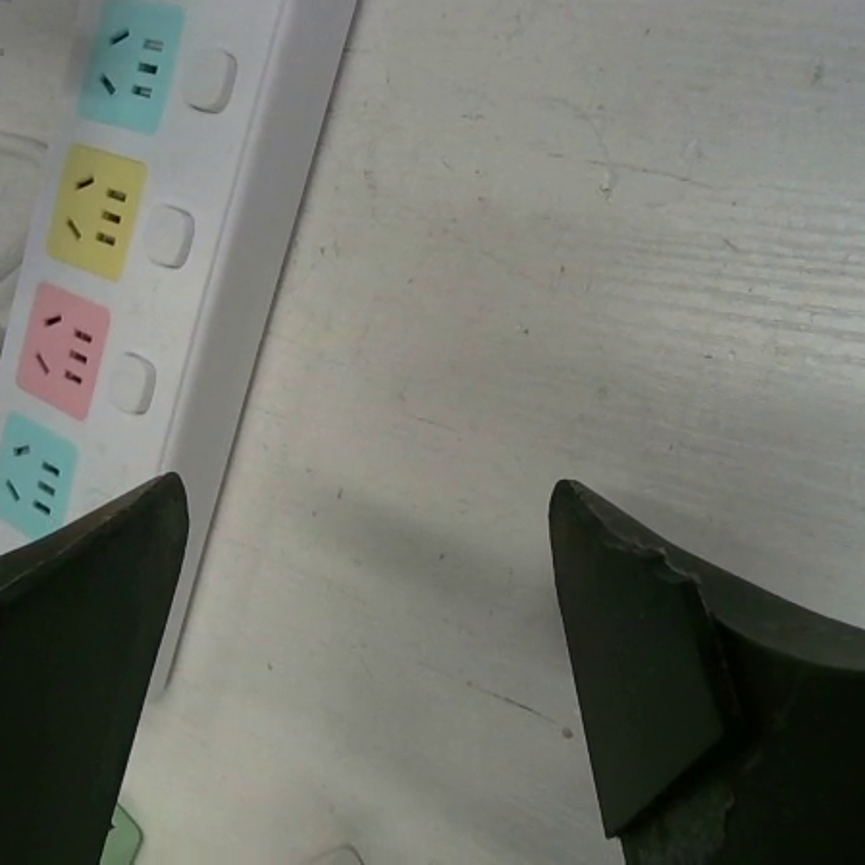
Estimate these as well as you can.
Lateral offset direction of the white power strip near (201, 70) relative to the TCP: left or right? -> Left!
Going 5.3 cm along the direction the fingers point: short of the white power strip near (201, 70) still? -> Yes
